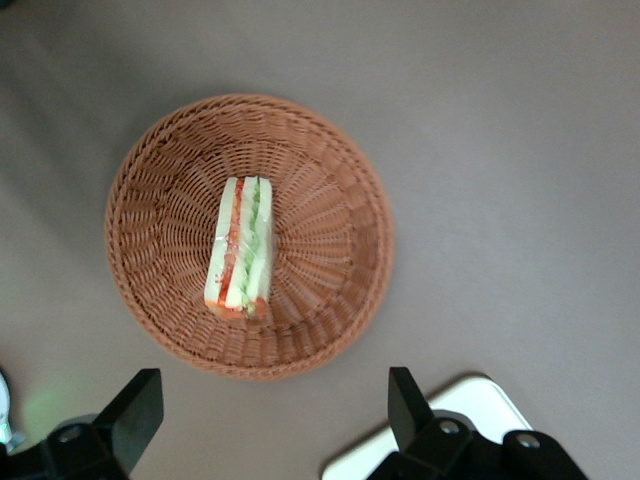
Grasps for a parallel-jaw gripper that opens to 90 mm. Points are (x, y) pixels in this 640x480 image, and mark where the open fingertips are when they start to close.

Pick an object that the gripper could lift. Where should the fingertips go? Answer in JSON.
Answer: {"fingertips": [[193, 270], [281, 276]]}

